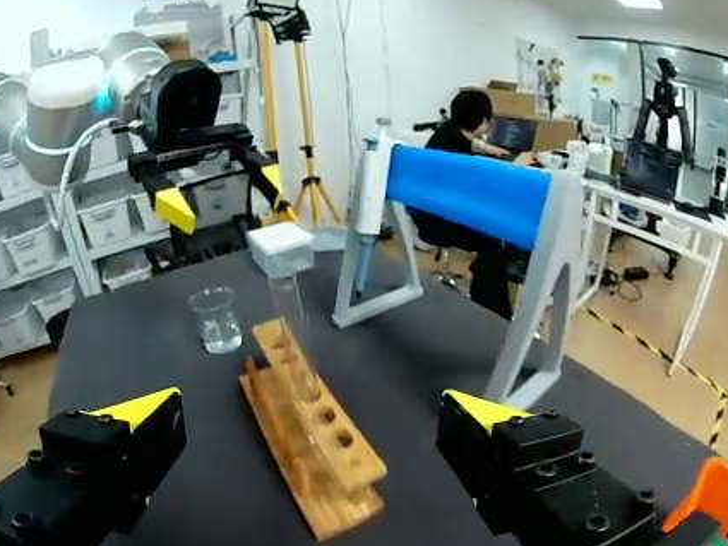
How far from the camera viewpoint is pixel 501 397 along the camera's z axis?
0.31m

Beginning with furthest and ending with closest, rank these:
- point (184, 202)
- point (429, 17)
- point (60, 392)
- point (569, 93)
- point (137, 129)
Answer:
point (569, 93)
point (429, 17)
point (60, 392)
point (137, 129)
point (184, 202)

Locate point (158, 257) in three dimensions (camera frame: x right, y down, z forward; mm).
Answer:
(-985, -74, 1541)

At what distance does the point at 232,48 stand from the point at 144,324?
7.104ft

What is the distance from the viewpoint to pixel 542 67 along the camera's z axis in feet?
12.17

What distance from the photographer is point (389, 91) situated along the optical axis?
9.005ft

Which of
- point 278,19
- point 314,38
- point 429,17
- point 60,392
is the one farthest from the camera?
point 429,17

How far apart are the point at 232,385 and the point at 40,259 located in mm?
1741

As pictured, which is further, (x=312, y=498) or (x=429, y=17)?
(x=429, y=17)

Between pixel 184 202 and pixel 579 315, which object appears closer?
pixel 184 202

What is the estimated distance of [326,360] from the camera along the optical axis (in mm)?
482

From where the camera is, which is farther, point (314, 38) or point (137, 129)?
point (314, 38)

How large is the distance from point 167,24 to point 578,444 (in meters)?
2.16

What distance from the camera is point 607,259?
236.6 centimetres

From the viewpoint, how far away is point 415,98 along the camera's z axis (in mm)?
2907

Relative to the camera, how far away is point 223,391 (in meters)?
0.42

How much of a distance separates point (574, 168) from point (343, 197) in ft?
5.88

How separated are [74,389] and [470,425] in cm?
56.7

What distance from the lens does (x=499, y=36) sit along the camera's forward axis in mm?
3194

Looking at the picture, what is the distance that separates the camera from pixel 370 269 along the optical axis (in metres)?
0.72

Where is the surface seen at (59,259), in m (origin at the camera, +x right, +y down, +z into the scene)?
(-1.592, -0.068, 1.405)

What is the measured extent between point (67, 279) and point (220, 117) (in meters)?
1.31

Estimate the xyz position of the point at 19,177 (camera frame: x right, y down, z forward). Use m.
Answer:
(-1.700, -0.489, 1.141)
